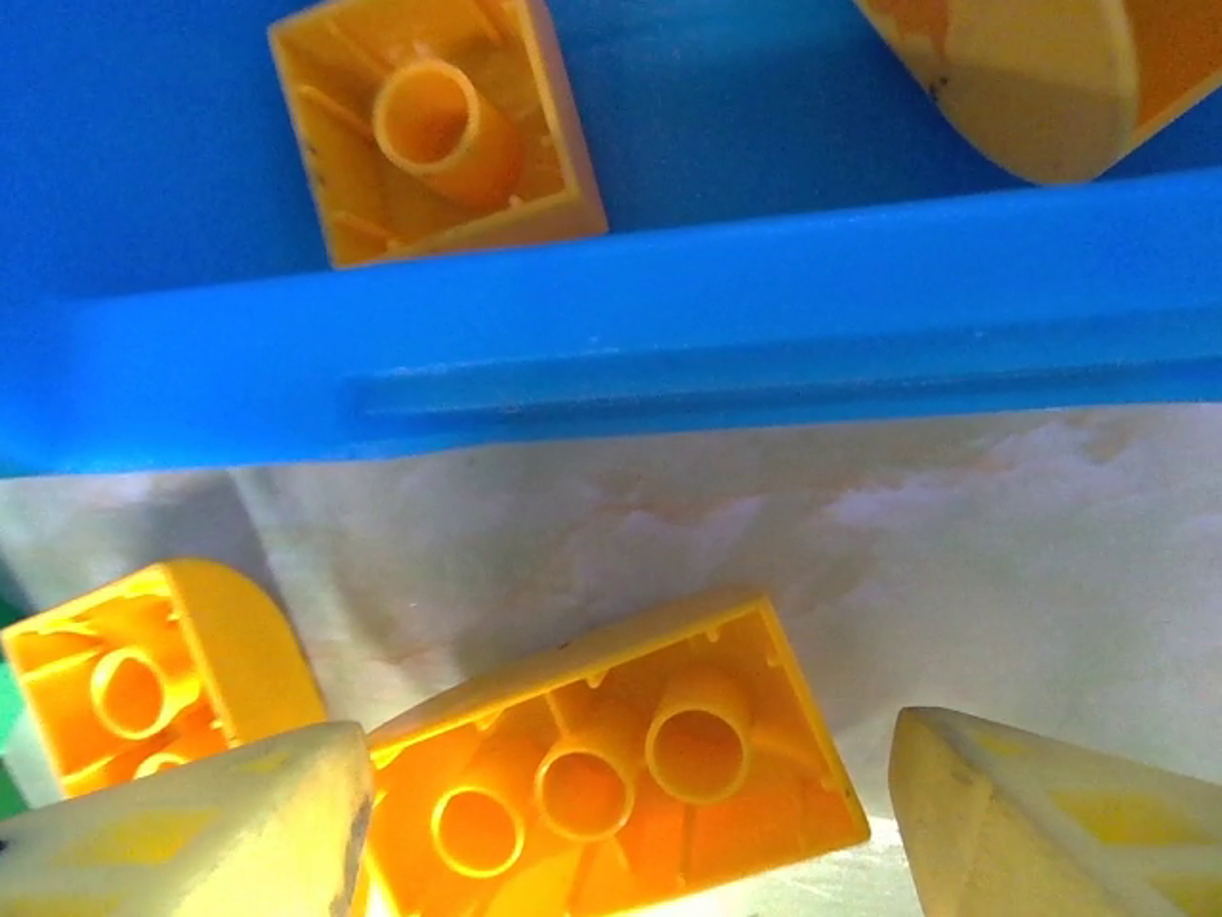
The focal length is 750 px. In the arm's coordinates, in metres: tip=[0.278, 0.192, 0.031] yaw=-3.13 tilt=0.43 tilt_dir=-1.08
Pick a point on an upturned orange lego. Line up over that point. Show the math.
Upturned orange lego: pixel (611, 774)
Going straight down, the gripper lands at: (630, 751)
Error right in the picture ~ -0.003 m
Error up in the picture ~ -0.003 m
Picture right, in the arm's axes = (cos(yaw), sin(yaw)) = (cos(-3.13), sin(-3.13)) = (-1.000, -0.012)
Picture up, in the arm's axes = (-sin(yaw), cos(yaw)) = (0.012, -1.000)
Move = error right * picture right + error up * picture up = -0.003 * (-1.000, -0.012) + (-0.003) * (0.012, -1.000) = (0.003, 0.003) m
Target = tip + move = (0.278, 0.192) + (0.003, 0.003) = (0.281, 0.195) m
Length of the move = sqrt(0.003**2 + 0.003**2) = 0.004 m
Lined up before moving (within 0.02 m)? 0.004 < 0.02, so yes
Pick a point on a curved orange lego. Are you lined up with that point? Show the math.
Curved orange lego: pixel (144, 669)
Going straight down, the gripper lands at: (630, 751)
Error right in the picture ~ -0.074 m
Error up in the picture ~ 0.007 m
Picture right, in the arm's axes = (cos(yaw), sin(yaw)) = (cos(-3.13), sin(-3.13)) = (-1.000, -0.012)
Picture up, in the arm's axes = (-sin(yaw), cos(yaw)) = (0.012, -1.000)
Move = error right * picture right + error up * picture up = -0.074 * (-1.000, -0.012) + 0.007 * (0.012, -1.000) = (0.074, -0.006) m
Target = tip + move = (0.278, 0.192) + (0.074, -0.006) = (0.352, 0.186) m
Length of the move = sqrt(0.074**2 + (-0.006)**2) = 0.074 m
Lined up (within 0.02 m)? 0.074 >= 0.02, so no
